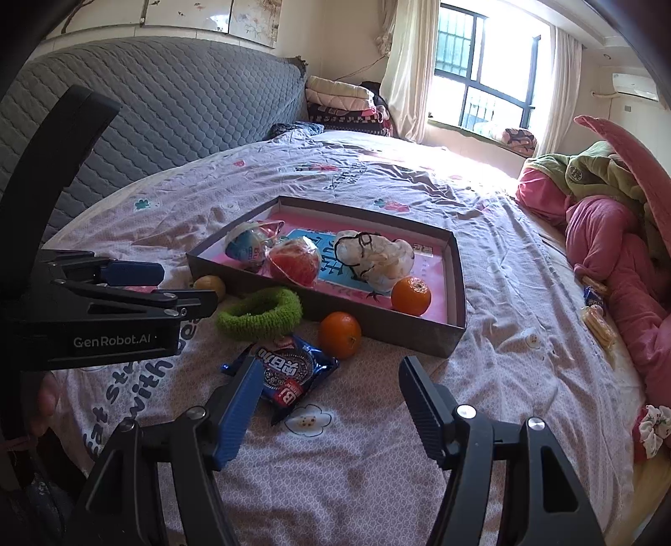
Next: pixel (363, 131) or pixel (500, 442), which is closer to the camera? Pixel (500, 442)
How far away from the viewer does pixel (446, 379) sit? Approx. 19.9 cm
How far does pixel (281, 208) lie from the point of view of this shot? Approx. 43.8 cm
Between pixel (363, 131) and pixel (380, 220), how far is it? Approx. 169.5 cm
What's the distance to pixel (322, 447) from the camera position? Approx. 15.6 cm
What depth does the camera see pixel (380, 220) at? Approx. 39.9 cm
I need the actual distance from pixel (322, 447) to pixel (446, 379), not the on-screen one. Approx. 11.7 cm
